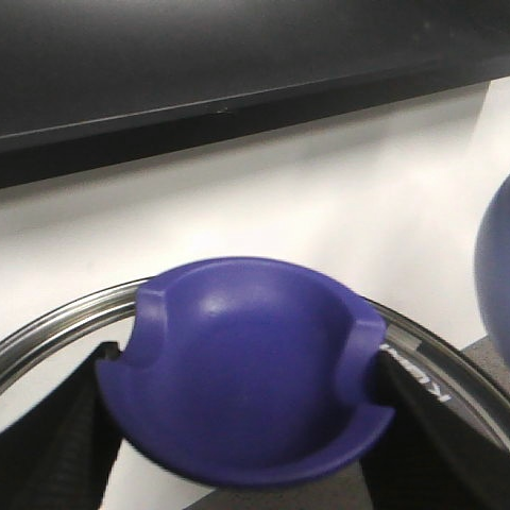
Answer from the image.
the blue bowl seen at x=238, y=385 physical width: 5 cm
